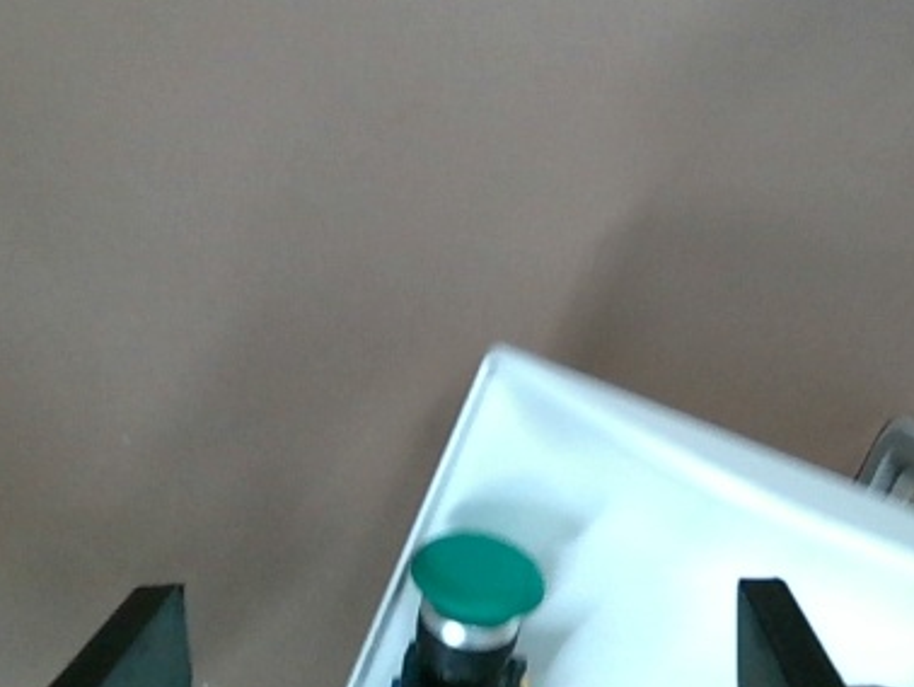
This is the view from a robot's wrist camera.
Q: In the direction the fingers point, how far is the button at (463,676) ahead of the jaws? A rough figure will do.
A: 0.08 m from the fingertips.
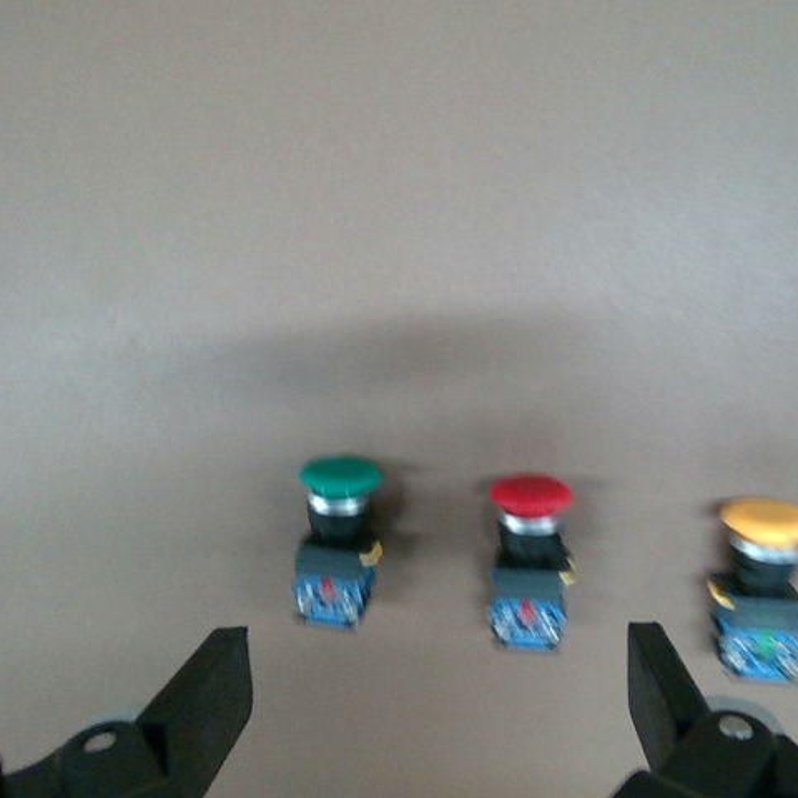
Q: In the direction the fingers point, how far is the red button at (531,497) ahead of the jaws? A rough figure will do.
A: 0.13 m from the fingertips.
